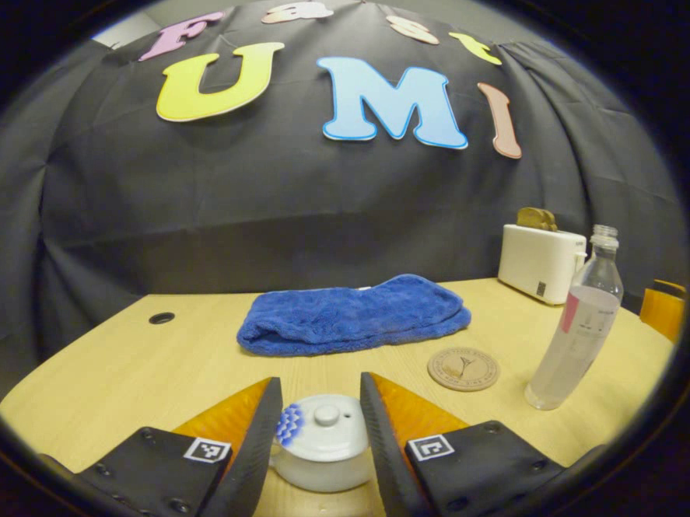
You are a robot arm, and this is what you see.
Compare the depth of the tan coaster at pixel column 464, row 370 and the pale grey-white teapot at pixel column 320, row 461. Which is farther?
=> the tan coaster
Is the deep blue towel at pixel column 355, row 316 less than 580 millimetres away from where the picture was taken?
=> yes
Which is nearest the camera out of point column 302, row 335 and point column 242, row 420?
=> point column 242, row 420
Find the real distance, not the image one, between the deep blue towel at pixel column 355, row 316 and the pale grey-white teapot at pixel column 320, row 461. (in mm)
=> 295 millimetres
